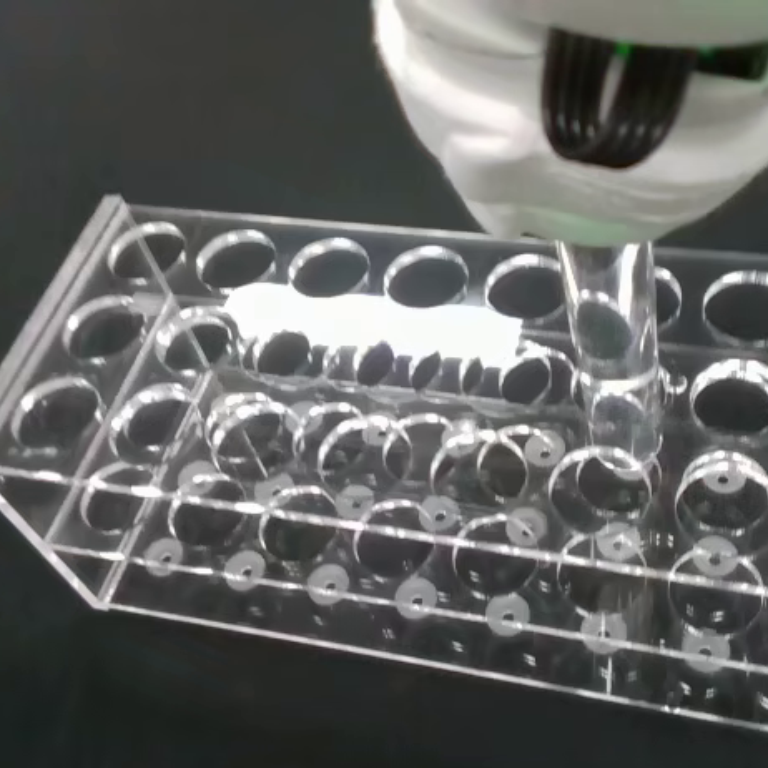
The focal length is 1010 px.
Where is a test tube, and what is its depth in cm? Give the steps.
Pixel: (609, 283)
Opposite edges: (576, 353), (656, 349)
Size in pixels = √((656 − 576)² + (353 − 349)²) = 80 px
Real size ≈ 1.5 cm
Depth = focal length × real size ÷ size in pixels = 1010 × 1.5 ÷ 80 = 18.9 cm
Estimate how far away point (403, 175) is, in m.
0.354
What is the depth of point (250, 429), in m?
0.247
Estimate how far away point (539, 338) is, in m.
0.223
